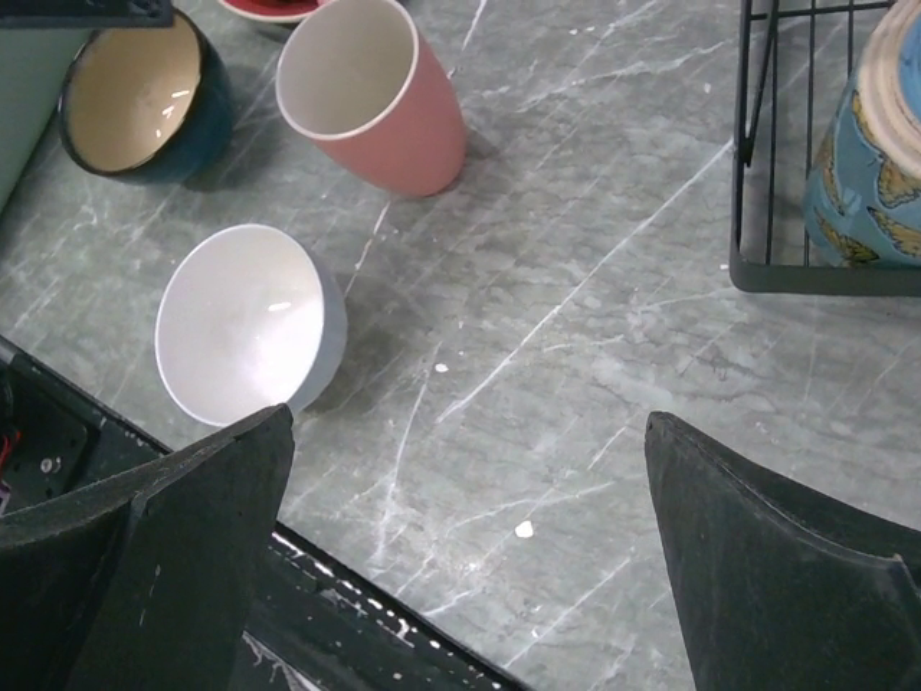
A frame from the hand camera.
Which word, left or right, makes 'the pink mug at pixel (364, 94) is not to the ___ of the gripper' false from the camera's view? left
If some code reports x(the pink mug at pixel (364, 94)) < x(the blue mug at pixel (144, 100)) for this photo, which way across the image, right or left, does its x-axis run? left
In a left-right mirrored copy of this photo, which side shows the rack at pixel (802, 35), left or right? left
